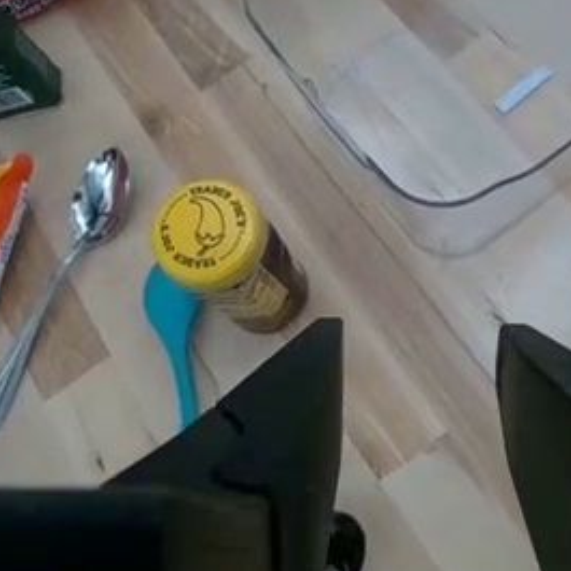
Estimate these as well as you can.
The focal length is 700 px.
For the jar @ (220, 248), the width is 1.7in.
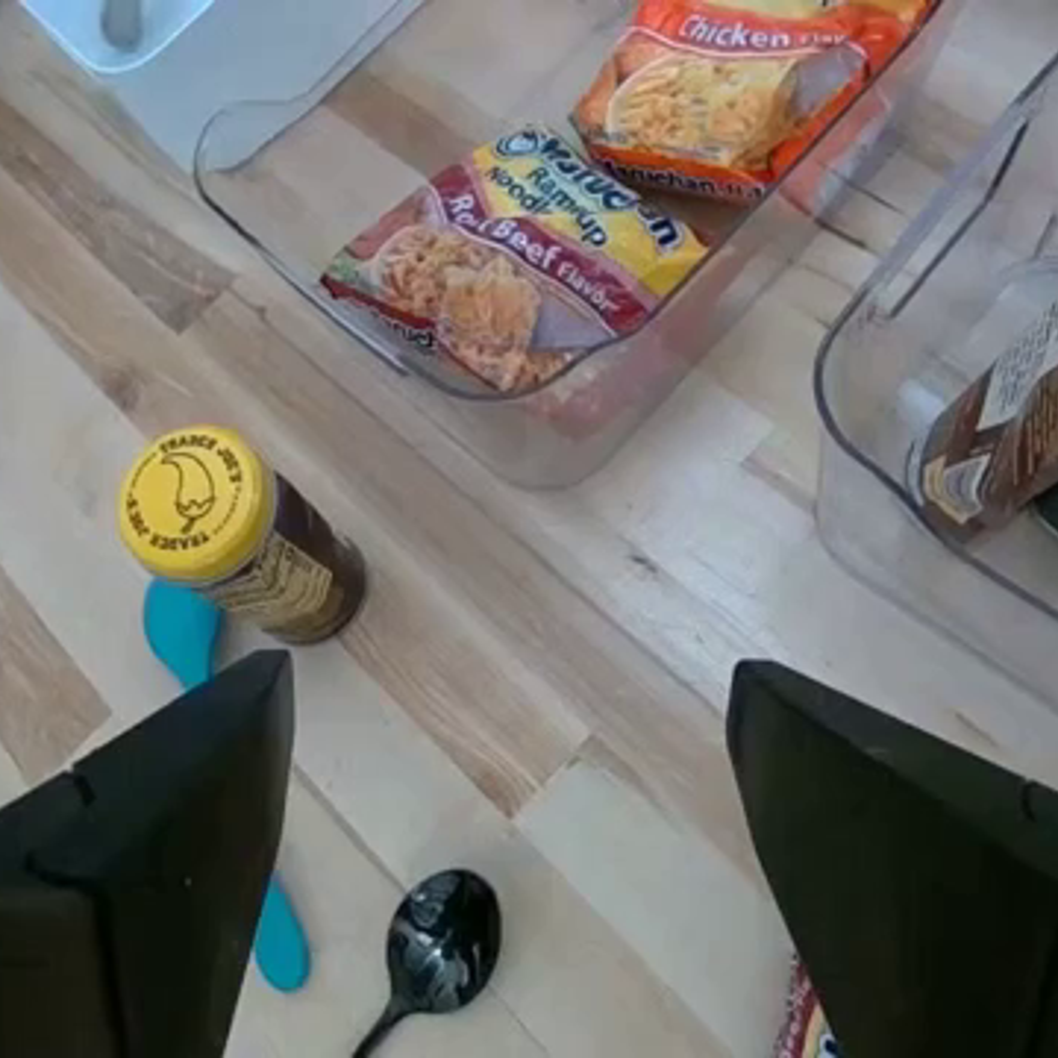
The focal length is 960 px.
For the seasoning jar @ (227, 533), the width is 1.8in.
